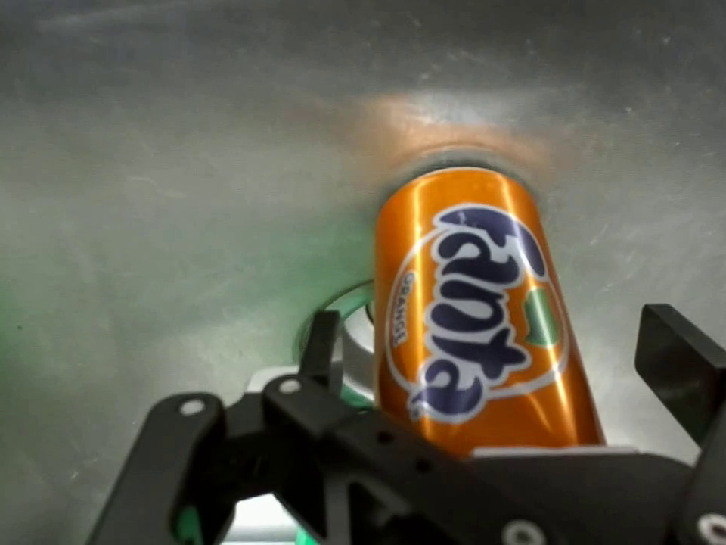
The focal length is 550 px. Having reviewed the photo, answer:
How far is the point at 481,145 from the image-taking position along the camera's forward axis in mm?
173

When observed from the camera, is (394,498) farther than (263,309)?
No

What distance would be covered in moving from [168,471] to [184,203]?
115 millimetres

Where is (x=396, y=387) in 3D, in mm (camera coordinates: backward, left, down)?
(-138, -8, 29)

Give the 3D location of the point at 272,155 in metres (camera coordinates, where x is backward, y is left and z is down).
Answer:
(-0.175, 0.028, -0.037)

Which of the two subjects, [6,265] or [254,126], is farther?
[6,265]

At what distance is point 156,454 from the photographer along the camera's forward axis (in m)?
0.095

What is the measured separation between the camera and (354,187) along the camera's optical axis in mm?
185

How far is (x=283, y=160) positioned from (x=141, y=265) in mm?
71

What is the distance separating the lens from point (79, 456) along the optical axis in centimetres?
27.4

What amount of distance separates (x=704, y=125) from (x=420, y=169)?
0.287ft

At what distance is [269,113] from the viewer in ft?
0.538

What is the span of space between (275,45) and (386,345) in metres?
0.086

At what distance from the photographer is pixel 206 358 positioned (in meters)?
0.249

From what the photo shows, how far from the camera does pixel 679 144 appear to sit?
0.169 metres

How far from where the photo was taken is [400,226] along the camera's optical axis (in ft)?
0.545

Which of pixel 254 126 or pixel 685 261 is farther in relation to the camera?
pixel 685 261
